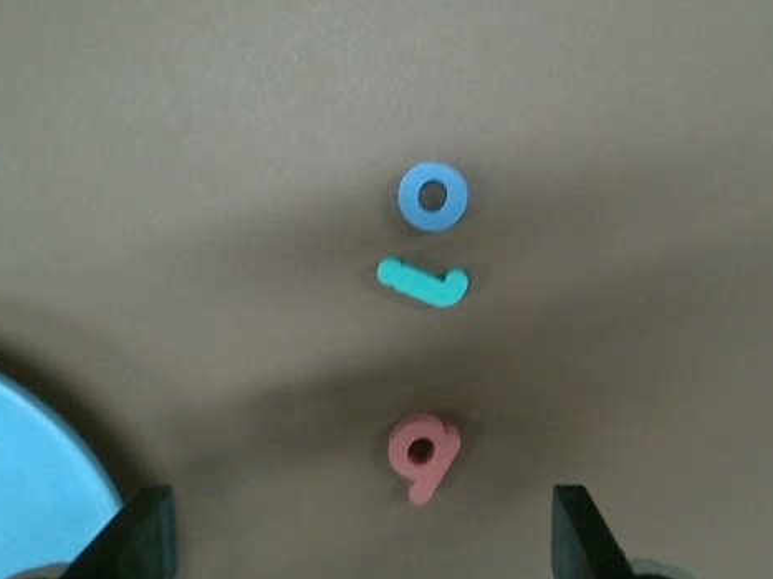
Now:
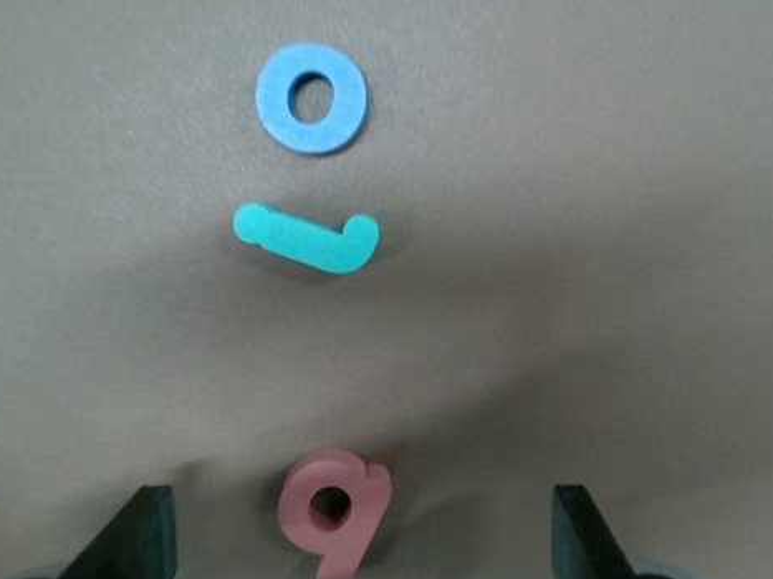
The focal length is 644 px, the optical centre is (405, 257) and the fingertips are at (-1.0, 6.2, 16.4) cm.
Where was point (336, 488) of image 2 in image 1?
[426, 439]
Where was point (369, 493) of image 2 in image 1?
[447, 443]
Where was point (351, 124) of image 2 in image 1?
[456, 215]
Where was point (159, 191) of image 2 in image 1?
[330, 245]
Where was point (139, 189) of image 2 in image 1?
[317, 243]
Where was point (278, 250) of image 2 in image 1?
[404, 290]
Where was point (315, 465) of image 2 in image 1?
[413, 424]
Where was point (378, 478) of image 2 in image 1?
[452, 434]
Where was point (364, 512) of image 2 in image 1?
[443, 454]
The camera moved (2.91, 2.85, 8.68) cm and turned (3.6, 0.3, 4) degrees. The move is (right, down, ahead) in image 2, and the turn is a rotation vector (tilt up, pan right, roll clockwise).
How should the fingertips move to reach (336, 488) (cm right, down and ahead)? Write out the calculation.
In image 1: (426, 439)
Lens distortion: small
Corrected for the turn = (426, 439) rotated by (-3.6, -0.3, -4) degrees = (437, 482)
Shift in x = 437 − 336 = 101 px
Pixels from centre = 437 − 405 = 32 px
Depth = (focal length × move right − pixels from centre × move ahead) / shift = (644 × 2.91 − 32 × 8.68) / 101 = (1874.04 − 277.76) / 101 = 1596.28 / 101 = 15.8 cm
Right of the camera = (x − centre x) × depth / focal length = (336 − 405) × 15.8 / 644 = -1.7 cm
Down from the camera = (y − centre y) × depth / focal length = (488 − 257) × 15.8 / 644 = 5.7 cm
Offset = (right, down, depth) − fingertips = (-1.7, 5.7, 15.8) − (-1.0, 6.2, 16.4) = (-0.7, -0.5, -0.6) cm
Would the fingertips close on that exact spot? yes
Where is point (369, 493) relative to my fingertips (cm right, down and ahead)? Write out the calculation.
In image 1: (447, 443)
Lens distortion: small
Corrected for the turn = (447, 443) rotated by (-3.6, -0.3, -4) degrees = (459, 484)
Shift in x = 459 − 369 = 90 px
Pixels from centre = 459 − 405 = 54 px
Depth = (focal length × move right − pixels from centre × move ahead) / shift = (644 × 2.91 − 54 × 8.68) / 90 = (1874.04 − 468.72) / 90 = 1405.32 / 90 = 15.6 cm
Right of the camera = (x − centre x) × depth / focal length = (369 − 405) × 15.6 / 644 = -0.9 cm
Down from the camera = (y − centre y) × depth / focal length = (493 − 257) × 15.6 / 644 = 5.7 cm
Offset = (right, down, depth) − fingertips = (-0.9, 5.7, 15.6) − (-1.0, 6.2, 16.4) = (0.1, -0.5, -0.8) cm
Would the fingertips close on that exact spot? yes
